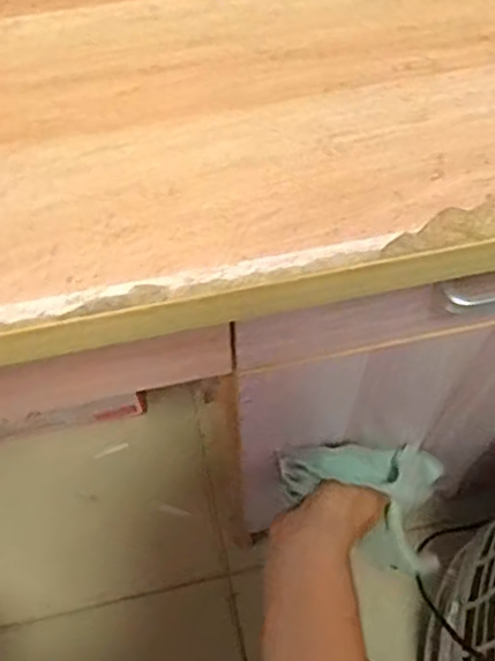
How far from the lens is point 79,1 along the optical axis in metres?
0.32

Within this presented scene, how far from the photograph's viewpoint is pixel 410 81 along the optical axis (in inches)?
11.26

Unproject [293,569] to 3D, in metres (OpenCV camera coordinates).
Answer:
(0.030, 0.159, 0.477)

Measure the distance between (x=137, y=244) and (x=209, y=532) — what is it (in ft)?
2.30

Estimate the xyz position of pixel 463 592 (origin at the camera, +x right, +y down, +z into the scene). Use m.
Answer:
(0.206, 0.249, 0.686)

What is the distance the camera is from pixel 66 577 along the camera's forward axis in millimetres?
884

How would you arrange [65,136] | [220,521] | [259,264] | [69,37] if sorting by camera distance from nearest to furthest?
[259,264] → [65,136] → [69,37] → [220,521]

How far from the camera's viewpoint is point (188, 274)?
0.24 meters

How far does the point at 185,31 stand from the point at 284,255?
0.417 feet

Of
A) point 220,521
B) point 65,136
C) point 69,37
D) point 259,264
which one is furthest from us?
point 220,521

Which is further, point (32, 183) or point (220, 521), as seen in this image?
point (220, 521)

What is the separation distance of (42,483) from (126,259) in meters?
0.75

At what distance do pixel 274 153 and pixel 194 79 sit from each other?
0.05m

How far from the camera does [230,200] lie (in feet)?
0.84

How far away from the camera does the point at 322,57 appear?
0.29 m

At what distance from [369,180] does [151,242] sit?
0.09 m

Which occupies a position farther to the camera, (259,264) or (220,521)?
(220,521)

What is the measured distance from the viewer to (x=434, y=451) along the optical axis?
23.77 inches

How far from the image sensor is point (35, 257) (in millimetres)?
246

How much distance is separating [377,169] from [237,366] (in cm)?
15.1

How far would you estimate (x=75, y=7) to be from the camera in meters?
0.32

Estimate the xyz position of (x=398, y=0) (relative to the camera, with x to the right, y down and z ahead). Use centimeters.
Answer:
(6.7, -14.8, 30.8)
